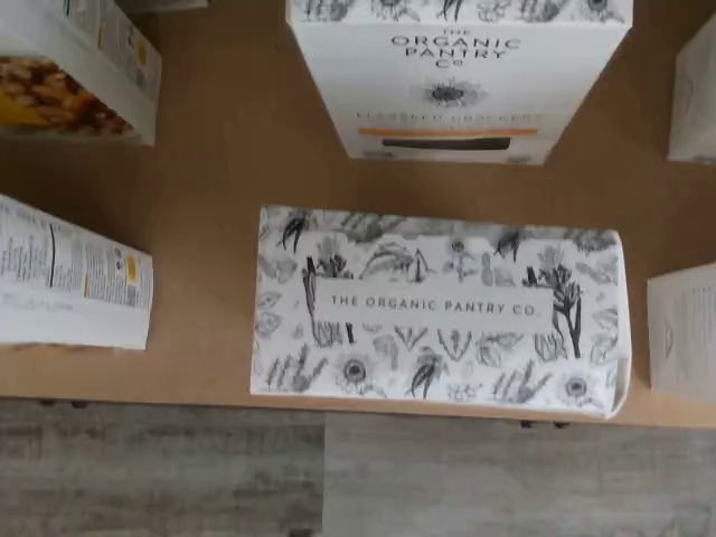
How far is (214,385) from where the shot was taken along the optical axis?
409mm

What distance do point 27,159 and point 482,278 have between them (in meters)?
0.34

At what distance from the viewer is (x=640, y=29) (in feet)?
1.38

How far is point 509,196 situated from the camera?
16.17 inches

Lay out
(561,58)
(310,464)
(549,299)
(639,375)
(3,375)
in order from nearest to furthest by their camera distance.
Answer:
(549,299)
(561,58)
(639,375)
(3,375)
(310,464)

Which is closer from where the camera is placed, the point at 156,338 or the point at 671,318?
the point at 671,318

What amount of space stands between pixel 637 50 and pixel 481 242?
27.4 cm

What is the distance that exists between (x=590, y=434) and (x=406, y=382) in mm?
287

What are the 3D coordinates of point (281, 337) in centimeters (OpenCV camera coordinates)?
(-2.9, 1.9, 22.4)

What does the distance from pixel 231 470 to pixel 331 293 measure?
295mm

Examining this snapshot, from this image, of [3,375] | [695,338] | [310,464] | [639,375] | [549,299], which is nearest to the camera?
[549,299]

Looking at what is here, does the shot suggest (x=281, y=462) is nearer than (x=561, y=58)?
No

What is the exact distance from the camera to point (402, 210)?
1.355ft

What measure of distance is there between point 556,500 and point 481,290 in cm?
29.5

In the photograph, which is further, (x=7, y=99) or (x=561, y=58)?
(x=7, y=99)

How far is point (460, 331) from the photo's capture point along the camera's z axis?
21.6 centimetres

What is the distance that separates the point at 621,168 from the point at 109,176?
1.038ft

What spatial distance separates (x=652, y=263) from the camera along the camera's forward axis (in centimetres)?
40.0

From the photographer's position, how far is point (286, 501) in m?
0.47

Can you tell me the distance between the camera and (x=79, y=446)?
0.48 m

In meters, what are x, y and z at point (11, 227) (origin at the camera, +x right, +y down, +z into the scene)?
(-0.140, -0.021, 0.267)

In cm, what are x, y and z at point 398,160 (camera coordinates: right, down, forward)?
(1.9, -7.4, 41.6)

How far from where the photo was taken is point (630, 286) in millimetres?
399
